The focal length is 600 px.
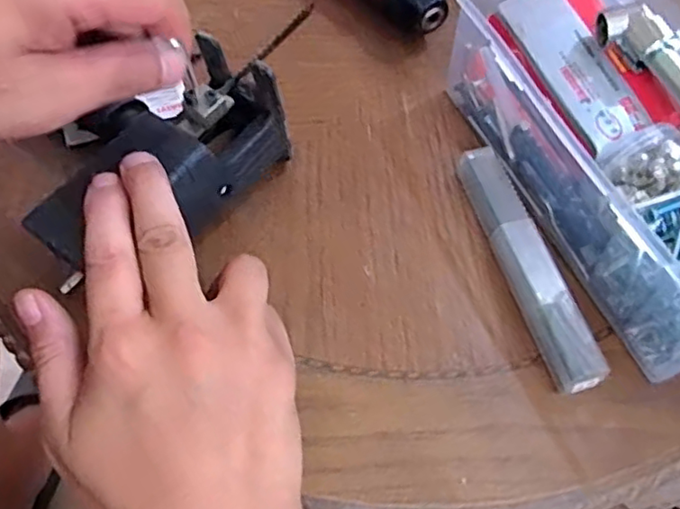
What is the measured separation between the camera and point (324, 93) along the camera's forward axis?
39.5cm

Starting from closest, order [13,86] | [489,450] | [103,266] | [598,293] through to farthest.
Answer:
1. [13,86]
2. [103,266]
3. [489,450]
4. [598,293]

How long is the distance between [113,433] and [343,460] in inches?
4.14

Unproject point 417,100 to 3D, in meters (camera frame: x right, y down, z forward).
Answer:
(0.052, -0.104, 0.401)

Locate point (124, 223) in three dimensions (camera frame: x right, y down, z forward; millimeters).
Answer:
(-94, -14, 264)

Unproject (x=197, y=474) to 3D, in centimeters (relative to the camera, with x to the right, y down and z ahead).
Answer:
(-5.5, 8.5, 23.4)

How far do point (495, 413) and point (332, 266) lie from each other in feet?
0.383

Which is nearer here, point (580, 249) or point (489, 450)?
point (489, 450)

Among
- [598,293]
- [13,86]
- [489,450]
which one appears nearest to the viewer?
[13,86]

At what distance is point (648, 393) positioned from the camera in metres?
0.302

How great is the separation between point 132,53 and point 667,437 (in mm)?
304

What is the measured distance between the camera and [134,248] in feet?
0.857

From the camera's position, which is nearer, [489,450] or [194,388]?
[194,388]

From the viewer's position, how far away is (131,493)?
23.0cm

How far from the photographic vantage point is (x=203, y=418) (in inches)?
9.33

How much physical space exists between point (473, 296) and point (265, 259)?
118 millimetres

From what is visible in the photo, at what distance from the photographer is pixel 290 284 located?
1.086ft

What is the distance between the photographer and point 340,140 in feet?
1.242

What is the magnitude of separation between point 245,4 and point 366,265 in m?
0.231

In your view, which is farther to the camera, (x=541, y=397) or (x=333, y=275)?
(x=333, y=275)

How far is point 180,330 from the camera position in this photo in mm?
238

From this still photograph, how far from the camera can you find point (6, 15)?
0.674ft

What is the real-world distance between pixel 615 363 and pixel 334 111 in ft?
0.738
